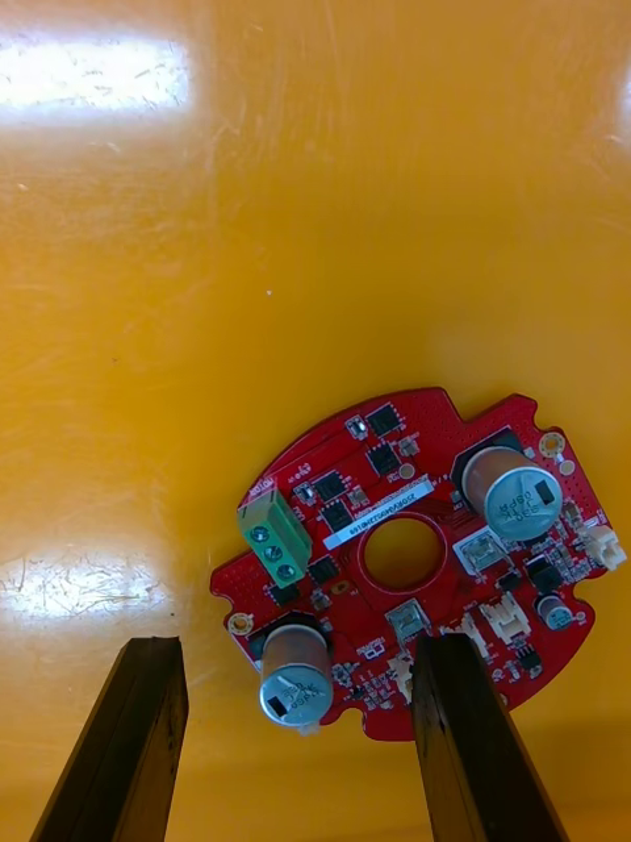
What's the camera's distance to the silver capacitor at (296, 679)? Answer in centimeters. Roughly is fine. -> Maybe 11 cm.
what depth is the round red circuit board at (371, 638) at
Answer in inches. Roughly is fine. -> The camera is 5 in from the round red circuit board at (371, 638).
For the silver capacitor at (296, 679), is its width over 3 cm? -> No
